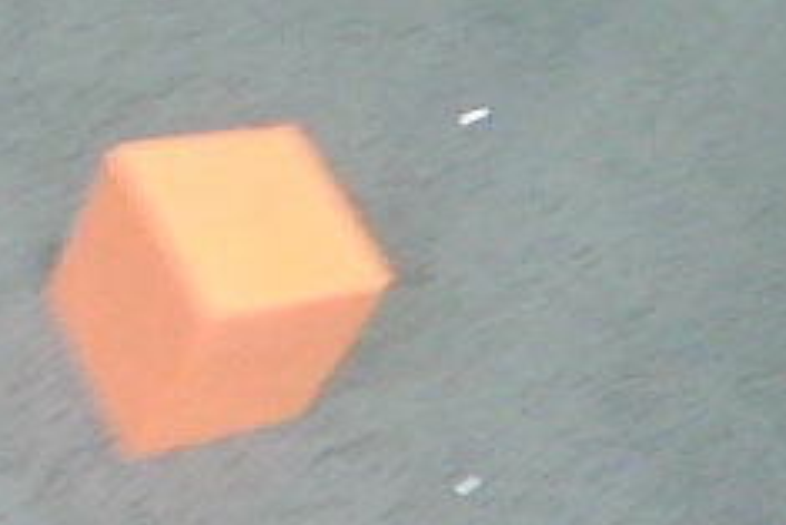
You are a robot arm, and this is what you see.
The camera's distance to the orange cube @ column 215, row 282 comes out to 41 cm.
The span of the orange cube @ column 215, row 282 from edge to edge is 9 cm.
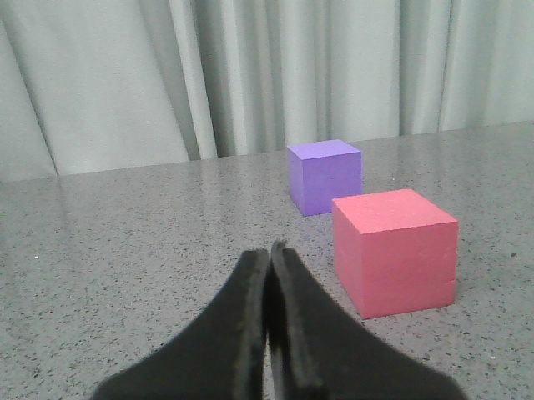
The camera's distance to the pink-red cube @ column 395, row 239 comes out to 24 cm.
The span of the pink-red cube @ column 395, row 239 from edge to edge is 8 cm.
